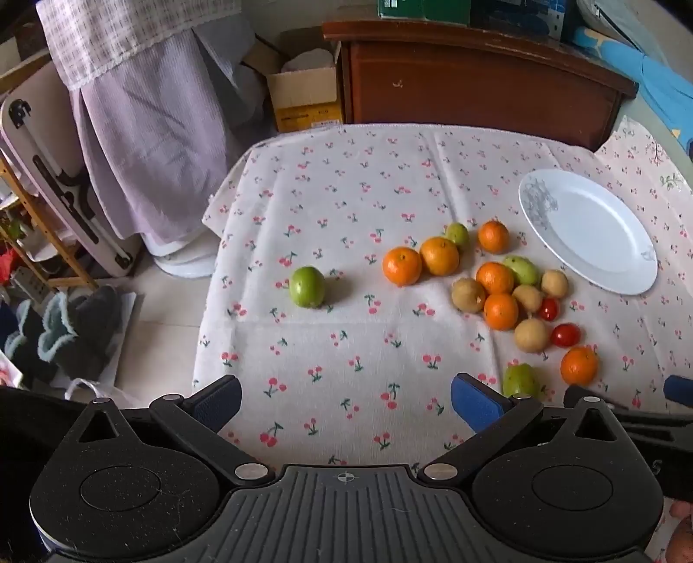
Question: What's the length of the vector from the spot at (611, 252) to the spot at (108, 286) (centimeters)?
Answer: The real-world distance between the spot at (611, 252) and the spot at (108, 286) is approximately 99.0 centimeters.

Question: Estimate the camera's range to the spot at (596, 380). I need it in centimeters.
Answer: The spot at (596, 380) is at a depth of 20.8 centimeters.

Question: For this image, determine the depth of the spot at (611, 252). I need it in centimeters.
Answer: The estimated depth of the spot at (611, 252) from the camera is 27.9 centimeters.

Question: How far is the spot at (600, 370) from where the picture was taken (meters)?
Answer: In camera coordinates, the spot at (600, 370) has a depth of 0.212 meters.

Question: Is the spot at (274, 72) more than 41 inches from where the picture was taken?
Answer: No

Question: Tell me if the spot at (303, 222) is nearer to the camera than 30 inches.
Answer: Yes

